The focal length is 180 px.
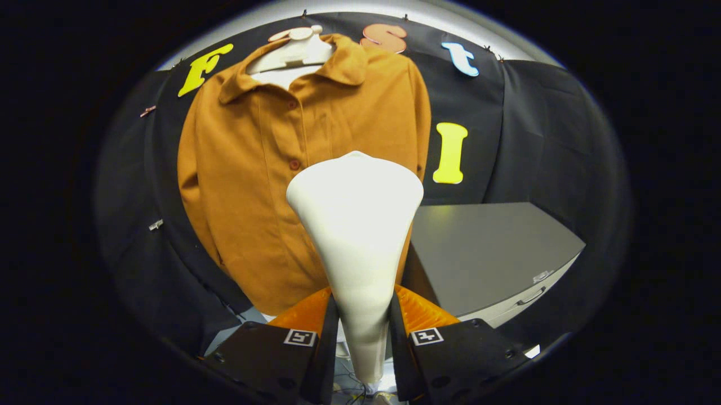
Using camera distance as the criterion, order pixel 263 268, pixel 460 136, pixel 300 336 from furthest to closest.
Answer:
pixel 460 136 > pixel 263 268 > pixel 300 336

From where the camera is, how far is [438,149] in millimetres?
686

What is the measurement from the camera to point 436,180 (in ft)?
2.500

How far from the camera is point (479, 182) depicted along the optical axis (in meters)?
0.779

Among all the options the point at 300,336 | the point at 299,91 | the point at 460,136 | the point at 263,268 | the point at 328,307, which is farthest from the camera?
the point at 460,136

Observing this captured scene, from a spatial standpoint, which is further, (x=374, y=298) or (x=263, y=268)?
(x=263, y=268)

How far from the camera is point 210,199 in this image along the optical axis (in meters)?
0.210

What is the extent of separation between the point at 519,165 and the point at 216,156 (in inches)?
45.25

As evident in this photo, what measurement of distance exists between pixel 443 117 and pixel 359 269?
766mm

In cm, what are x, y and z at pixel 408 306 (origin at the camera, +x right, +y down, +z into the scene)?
(2.8, 7.2, 10.1)

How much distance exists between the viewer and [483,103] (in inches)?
22.39

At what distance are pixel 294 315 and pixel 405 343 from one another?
0.218 ft

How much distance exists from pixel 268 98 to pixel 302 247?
248 mm

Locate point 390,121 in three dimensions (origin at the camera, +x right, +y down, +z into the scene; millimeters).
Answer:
(33, -134, 216)

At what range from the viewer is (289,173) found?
0.217 meters

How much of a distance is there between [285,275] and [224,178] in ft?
0.666

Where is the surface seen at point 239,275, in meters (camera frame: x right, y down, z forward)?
(-0.230, 0.137, 0.260)

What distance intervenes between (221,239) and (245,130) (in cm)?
20.0

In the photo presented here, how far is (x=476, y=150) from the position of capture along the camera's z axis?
695mm

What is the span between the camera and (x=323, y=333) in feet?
0.237

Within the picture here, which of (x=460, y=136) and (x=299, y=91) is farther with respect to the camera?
(x=460, y=136)

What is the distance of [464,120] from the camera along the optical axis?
2.039 ft

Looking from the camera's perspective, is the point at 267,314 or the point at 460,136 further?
the point at 460,136
